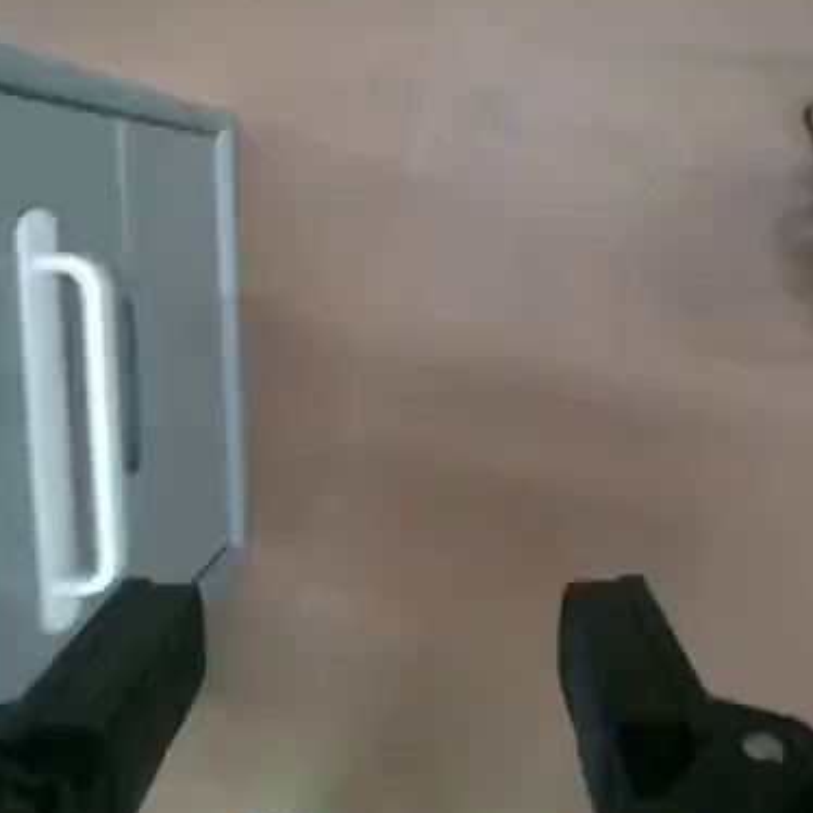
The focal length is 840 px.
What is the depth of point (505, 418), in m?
0.640
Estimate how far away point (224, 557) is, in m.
0.649
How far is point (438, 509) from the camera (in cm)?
65.6
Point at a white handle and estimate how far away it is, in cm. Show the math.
Position in the image: (40, 257)
Edges: (64, 253), (84, 598)
Apparent span = sqrt((84 - 64)^2 + (598 - 253)^2) = 346 px
True span ≈ 16.9 cm
Distance = focal length * true span / apparent span = 840 * 16.9 / 346 = 41.0 cm
